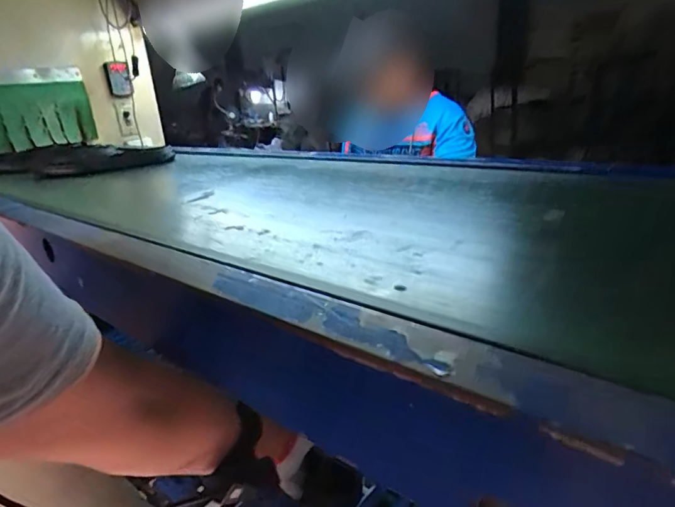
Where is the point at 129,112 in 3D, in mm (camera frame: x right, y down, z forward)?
(-652, -443, 1416)

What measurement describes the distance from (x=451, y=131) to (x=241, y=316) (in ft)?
3.64

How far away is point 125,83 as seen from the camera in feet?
4.53

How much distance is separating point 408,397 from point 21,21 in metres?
1.62

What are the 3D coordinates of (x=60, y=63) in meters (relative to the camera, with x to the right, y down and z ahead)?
(-0.793, -0.543, 1.290)

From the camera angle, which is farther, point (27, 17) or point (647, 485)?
point (27, 17)

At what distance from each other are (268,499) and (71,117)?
48.30 inches

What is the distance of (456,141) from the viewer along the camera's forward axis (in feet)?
4.16

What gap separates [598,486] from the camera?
158 mm

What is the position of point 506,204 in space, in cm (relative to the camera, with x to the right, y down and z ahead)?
(18.9, -5.5, 50.6)

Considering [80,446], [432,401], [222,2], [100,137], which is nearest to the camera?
[432,401]

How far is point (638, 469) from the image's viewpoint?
0.478ft

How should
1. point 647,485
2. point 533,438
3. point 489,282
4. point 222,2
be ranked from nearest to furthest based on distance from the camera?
point 647,485
point 533,438
point 489,282
point 222,2

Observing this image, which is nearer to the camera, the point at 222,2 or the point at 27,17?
the point at 222,2

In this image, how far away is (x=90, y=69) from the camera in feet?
4.50

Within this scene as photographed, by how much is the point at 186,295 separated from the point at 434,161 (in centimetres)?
45.7

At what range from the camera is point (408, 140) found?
1285 mm

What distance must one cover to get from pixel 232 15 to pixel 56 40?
0.57 metres

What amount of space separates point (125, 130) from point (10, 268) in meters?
1.38

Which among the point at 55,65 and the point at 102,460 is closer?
the point at 102,460

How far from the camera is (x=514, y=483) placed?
18.0 cm

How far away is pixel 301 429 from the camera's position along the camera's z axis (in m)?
0.27

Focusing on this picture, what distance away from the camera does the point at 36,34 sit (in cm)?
129.2
